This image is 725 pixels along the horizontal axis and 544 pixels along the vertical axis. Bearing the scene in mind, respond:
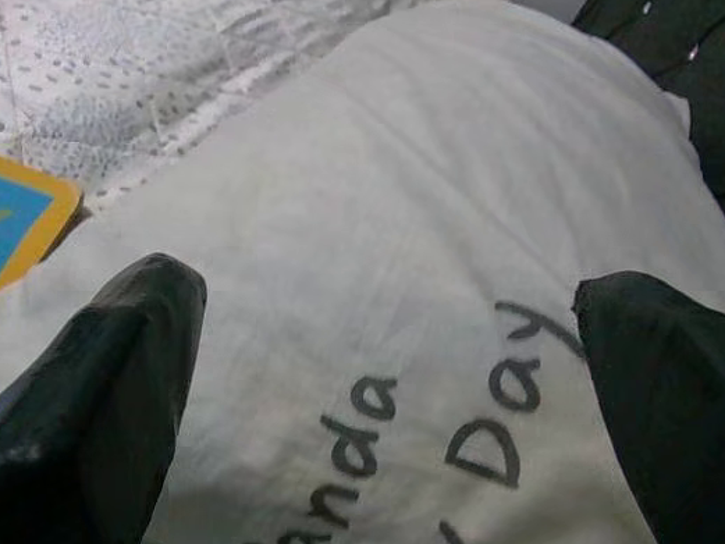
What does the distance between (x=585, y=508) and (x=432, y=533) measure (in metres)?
0.05

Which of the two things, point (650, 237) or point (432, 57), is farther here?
point (432, 57)

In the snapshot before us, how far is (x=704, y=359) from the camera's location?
0.232ft

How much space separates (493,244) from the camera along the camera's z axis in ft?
0.68

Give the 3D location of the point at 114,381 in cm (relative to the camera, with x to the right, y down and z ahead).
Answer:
(-2.7, 1.2, 6.3)

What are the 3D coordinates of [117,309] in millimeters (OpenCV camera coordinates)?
(-32, 5, 73)

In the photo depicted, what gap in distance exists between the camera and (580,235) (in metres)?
0.23

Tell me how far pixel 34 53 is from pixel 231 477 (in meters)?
0.39

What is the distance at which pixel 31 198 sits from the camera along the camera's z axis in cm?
32.5

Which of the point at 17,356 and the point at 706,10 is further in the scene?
the point at 706,10

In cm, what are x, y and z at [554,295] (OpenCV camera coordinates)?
(6.4, 0.8, 19.2)

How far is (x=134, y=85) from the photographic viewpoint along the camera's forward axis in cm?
45.0

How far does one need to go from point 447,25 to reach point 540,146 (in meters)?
0.19

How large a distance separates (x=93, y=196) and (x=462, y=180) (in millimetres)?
245

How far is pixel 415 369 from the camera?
7.32 inches

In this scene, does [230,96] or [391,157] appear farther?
[230,96]

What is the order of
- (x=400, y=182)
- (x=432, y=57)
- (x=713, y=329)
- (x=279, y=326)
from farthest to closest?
(x=432, y=57) > (x=400, y=182) > (x=279, y=326) > (x=713, y=329)

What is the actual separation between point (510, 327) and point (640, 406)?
10.3 centimetres

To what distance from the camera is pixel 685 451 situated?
0.07 metres

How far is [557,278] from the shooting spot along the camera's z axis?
0.653 feet

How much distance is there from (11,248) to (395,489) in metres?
0.24

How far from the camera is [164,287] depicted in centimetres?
8.4

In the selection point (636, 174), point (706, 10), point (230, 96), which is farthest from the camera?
point (706, 10)
